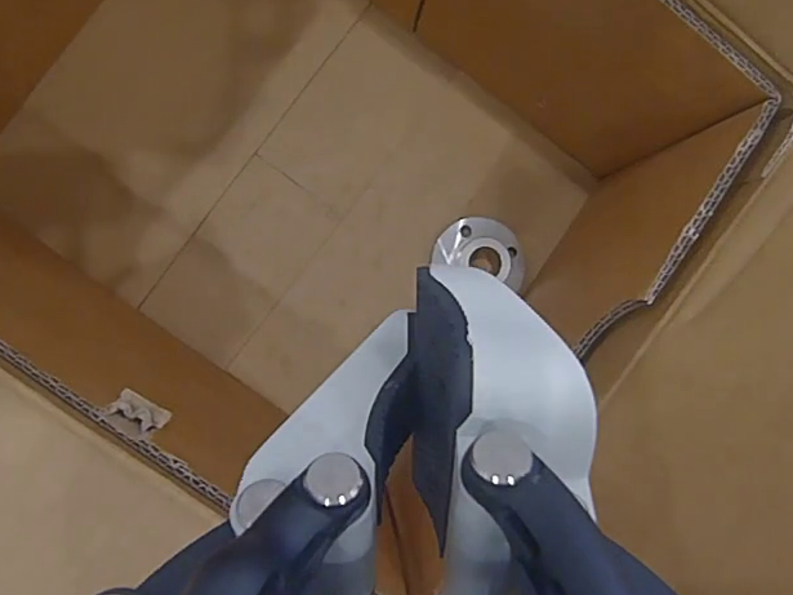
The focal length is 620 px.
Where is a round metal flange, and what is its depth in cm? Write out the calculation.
Location: (479, 242)
Endpoints: (443, 233), (524, 262)
Size in pixels = sqrt((524 - 443)**2 + (262 - 233)**2) = 86 px
True size ~ 5.0 cm
Depth = focal length * true size / size in pixels = 620 * 5.0 / 86 = 36.0 cm
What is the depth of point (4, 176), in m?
0.33
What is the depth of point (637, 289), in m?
0.23
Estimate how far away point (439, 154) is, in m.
0.36
